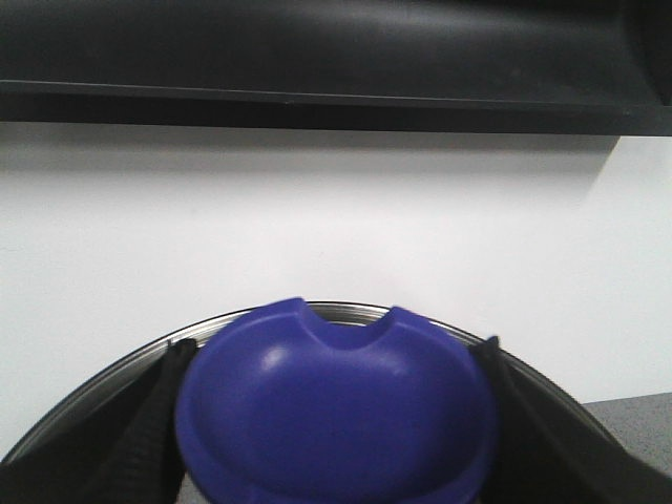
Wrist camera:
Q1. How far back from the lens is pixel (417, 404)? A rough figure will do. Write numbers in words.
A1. one hundred one millimetres

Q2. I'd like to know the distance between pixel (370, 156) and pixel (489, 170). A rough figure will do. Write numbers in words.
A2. one hundred ten millimetres

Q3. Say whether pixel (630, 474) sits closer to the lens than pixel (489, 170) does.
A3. yep

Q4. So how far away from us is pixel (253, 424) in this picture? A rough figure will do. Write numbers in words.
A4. ninety-five millimetres

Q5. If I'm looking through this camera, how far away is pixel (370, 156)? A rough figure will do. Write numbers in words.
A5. four hundred seventeen millimetres

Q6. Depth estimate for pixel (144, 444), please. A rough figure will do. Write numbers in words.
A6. seventy-nine millimetres

